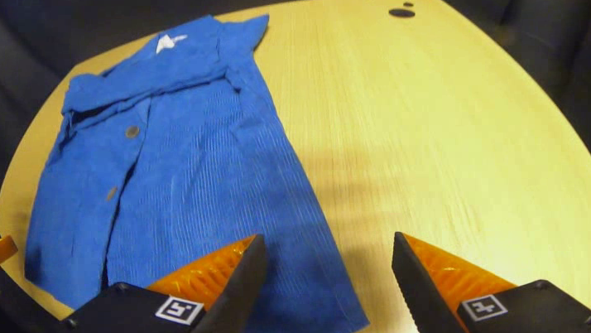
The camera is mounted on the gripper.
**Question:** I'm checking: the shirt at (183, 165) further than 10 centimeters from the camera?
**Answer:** Yes

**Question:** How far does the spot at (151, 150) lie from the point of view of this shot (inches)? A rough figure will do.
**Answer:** Around 12 inches.

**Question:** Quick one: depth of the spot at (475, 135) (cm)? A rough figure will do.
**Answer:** I'd say 24 centimeters.

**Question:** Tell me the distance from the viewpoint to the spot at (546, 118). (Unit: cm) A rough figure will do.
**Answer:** Looks like 22 centimeters.

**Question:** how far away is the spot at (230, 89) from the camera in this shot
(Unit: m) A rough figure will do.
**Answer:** 0.34 meters from the camera.

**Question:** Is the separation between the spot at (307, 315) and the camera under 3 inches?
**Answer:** No

